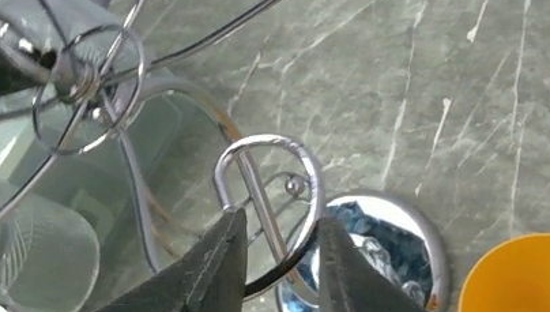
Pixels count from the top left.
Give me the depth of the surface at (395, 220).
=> Estimated at 47.9 centimeters.
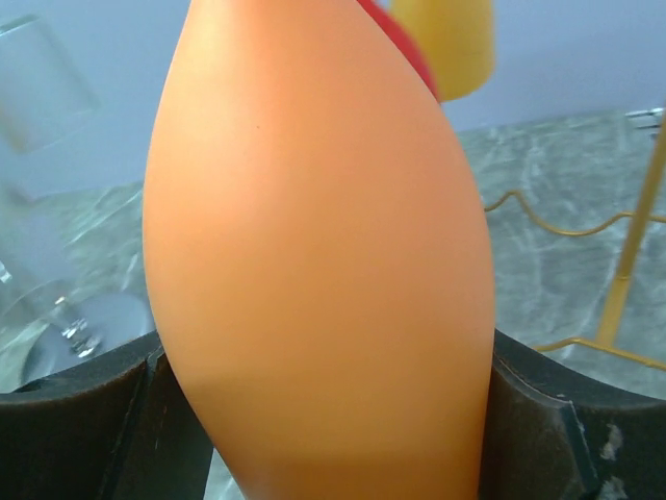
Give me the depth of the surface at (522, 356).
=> Estimated at 9.1 centimeters.
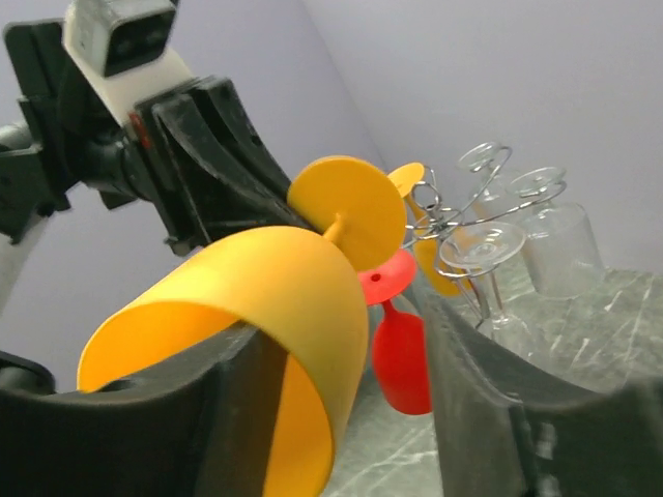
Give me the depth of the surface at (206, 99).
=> Estimated at 27.3 centimeters.
